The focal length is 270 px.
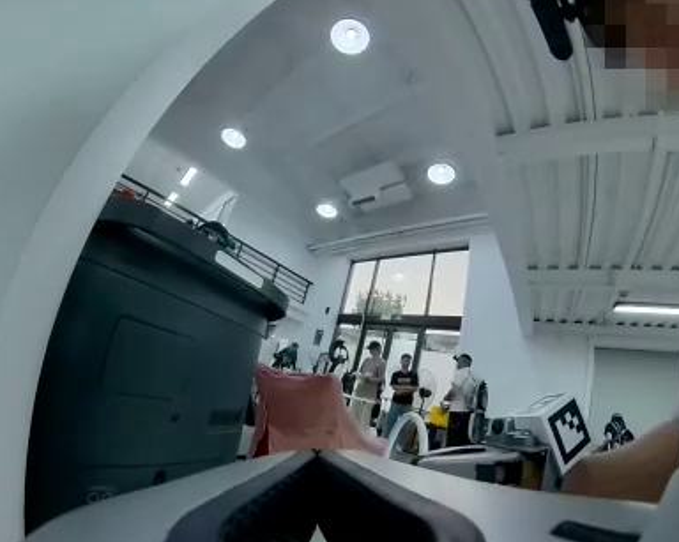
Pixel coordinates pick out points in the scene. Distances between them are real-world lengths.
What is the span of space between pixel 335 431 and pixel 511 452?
0.91m

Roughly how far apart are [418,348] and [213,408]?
5743mm

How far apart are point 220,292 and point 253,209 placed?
642.0 cm

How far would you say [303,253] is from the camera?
7.77m

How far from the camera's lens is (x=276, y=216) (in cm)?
703.2

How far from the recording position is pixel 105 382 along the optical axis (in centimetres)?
28.6

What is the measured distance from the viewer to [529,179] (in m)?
1.90

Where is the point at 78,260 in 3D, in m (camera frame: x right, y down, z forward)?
(-0.362, -0.032, 0.279)

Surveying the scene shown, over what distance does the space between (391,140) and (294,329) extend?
16.778 feet

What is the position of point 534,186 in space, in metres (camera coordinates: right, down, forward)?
(1.558, -0.724, 1.938)

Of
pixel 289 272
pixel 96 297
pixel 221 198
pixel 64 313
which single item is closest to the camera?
pixel 64 313

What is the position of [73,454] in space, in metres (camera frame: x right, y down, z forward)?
(-0.388, 0.253, 0.218)

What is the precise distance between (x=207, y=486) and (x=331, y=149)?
5.81 metres

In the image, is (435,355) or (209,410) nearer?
(209,410)

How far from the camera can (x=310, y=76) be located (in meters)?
3.89

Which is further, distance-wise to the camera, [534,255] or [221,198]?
[221,198]

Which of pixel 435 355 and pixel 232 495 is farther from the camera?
pixel 435 355

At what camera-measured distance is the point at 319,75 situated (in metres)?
3.85

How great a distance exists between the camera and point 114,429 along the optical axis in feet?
0.92

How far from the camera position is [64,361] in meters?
0.24

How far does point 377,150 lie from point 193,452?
5.52 m

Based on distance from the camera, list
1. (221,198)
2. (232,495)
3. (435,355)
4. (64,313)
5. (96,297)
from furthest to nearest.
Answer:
(221,198)
(435,355)
(96,297)
(64,313)
(232,495)

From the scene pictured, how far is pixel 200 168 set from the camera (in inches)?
221.20
